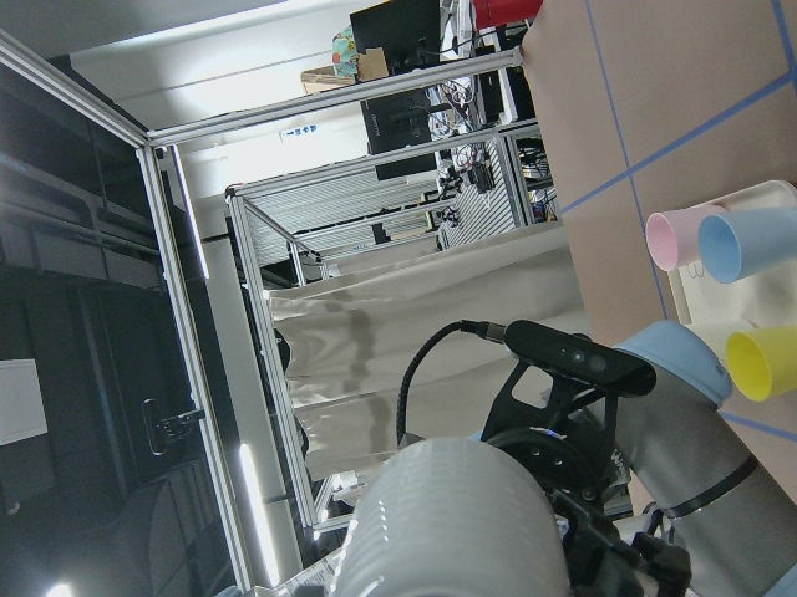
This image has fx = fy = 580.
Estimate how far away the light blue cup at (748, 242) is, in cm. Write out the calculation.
Physical size ≈ 6.8 cm
Edge pixels: (745, 210), (752, 274)
Size in pixels = sqrt((752 - 745)^2 + (274 - 210)^2) = 64 px
Distance from the camera = focal length * physical size / size in pixels = 580 * 6.8 / 64 = 61.6 cm
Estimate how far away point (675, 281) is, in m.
0.889
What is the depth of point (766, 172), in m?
0.636
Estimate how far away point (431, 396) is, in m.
1.949
